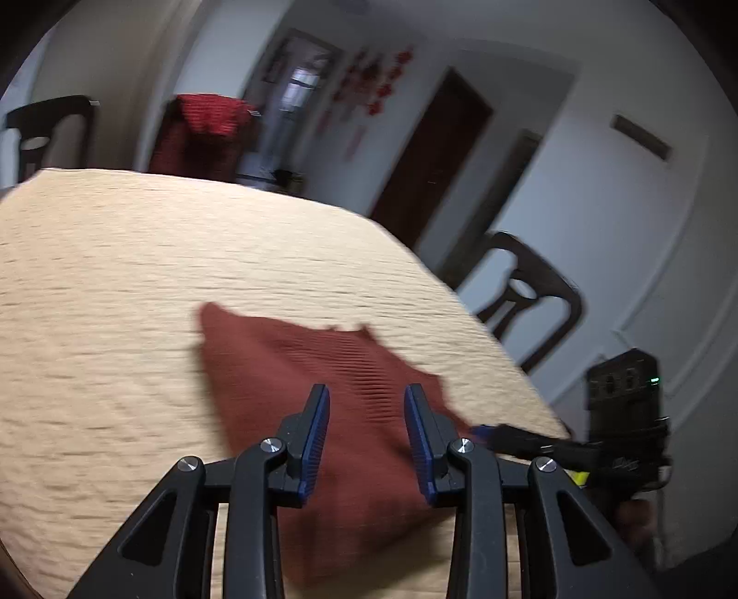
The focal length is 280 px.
### how about point x=367, y=527, is it farther than 69 millimetres from the camera
(Y/N)
Y

### Point x=151, y=330 is how far from the camera? Roughly is fine.
201 millimetres

### Find the real distance, not the image one, between point x=367, y=527 and point x=151, y=330. Roughly is fine.
231 millimetres

### Which object, point x=324, y=187 or point x=592, y=234, has more distance to the camera?
Point x=324, y=187

